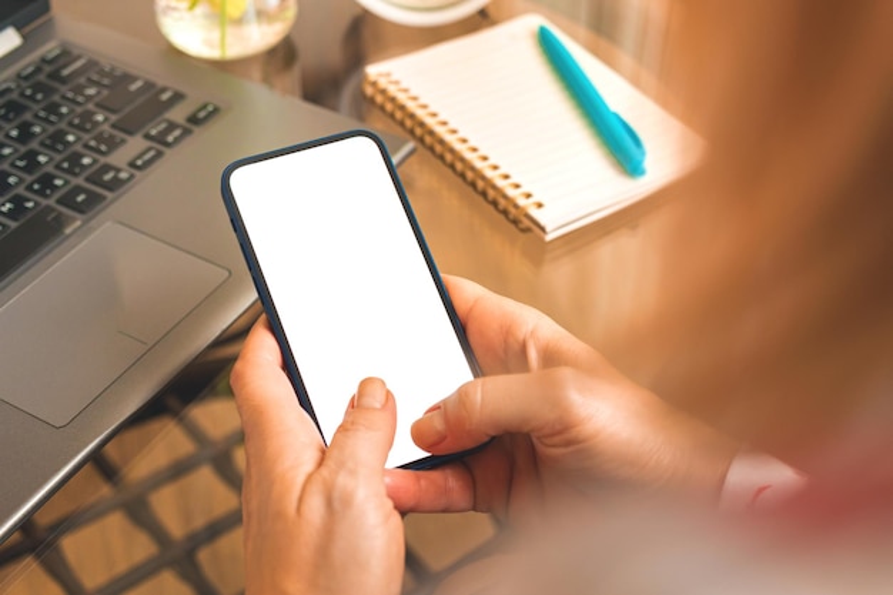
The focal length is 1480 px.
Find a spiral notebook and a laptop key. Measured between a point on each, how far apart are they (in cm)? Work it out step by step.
Spiral notebook: at (528, 126), depth ≈ 82.3 cm
Laptop key: at (147, 110), depth ≈ 80.3 cm
Difference in the image plane ≈ 20.7 cm
Depth difference = 82.3 − 80.3 = 2.0 cm
Straight-line distance = √(difference in the image plane² + depth difference²) = √(20.7² + 2.0²) = 20.8 cm
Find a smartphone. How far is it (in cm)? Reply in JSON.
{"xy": [348, 281], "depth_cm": 67.4}
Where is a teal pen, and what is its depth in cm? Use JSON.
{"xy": [595, 106], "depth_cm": 82.2}
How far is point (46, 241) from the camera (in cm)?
73.4
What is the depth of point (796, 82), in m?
0.393
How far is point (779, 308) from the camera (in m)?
0.411
